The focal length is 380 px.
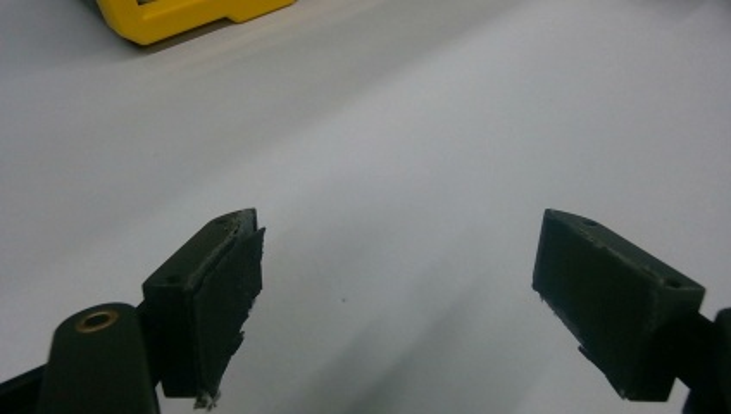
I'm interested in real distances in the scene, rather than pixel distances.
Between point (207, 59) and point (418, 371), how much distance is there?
9.07 inches

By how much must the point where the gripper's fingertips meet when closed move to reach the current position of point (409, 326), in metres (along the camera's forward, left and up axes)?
(0.036, -0.008, -0.040)

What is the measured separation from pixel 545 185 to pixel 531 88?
8.5 centimetres

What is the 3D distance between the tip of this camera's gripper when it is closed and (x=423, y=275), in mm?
57

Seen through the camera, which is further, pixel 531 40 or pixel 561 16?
pixel 561 16

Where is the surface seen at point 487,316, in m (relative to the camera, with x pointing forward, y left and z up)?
(0.153, -0.050, -0.045)

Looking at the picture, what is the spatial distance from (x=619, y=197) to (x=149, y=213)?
237 mm

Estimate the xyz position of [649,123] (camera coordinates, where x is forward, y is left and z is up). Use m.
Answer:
(0.234, -0.179, 0.053)

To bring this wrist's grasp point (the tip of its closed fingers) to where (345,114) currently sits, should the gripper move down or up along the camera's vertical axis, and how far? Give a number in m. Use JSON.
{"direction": "up", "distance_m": 0.063}

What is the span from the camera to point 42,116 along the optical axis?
8.24 inches

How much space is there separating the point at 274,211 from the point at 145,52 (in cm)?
16.4

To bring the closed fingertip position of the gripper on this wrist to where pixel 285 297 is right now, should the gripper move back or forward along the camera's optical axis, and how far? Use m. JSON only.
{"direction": "forward", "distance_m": 0.041}

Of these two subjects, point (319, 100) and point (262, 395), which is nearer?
point (262, 395)

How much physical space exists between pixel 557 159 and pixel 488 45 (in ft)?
0.378

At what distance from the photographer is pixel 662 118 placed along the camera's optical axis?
23.8 centimetres

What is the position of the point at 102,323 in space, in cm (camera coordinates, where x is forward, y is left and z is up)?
(6.4, 4.5, -2.0)

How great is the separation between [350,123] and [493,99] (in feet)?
0.313

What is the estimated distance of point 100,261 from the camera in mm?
160

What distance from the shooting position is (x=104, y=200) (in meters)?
0.179

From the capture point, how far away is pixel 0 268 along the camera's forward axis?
156 mm

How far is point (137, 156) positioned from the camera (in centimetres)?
19.6

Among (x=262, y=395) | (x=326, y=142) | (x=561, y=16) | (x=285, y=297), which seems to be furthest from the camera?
(x=561, y=16)

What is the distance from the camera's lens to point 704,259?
17.4cm

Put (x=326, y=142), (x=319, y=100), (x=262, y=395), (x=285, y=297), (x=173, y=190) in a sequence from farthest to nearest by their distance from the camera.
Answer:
(x=319, y=100), (x=326, y=142), (x=173, y=190), (x=285, y=297), (x=262, y=395)

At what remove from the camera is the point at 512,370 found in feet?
0.463

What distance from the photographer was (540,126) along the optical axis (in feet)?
0.742

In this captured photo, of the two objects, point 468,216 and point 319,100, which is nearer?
point 468,216
